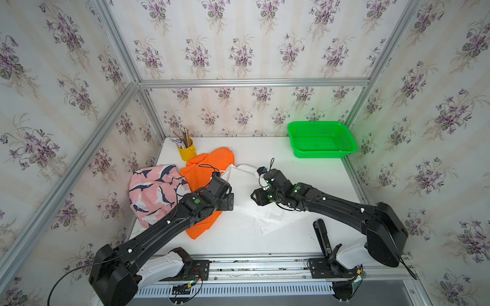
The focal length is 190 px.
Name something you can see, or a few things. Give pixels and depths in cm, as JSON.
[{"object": "green plastic basket", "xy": [309, 140], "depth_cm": 122.7}]
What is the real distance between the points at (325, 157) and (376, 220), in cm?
70.3
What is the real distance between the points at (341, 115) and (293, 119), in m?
0.299
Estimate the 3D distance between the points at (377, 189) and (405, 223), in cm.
19.7
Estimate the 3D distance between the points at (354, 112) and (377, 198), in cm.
49.7
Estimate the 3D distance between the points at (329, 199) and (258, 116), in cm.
74.6
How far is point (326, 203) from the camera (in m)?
0.538
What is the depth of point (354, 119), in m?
1.137
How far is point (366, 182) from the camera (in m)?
1.050
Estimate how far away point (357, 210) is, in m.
0.474
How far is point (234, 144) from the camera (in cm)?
126.2
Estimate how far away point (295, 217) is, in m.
0.896
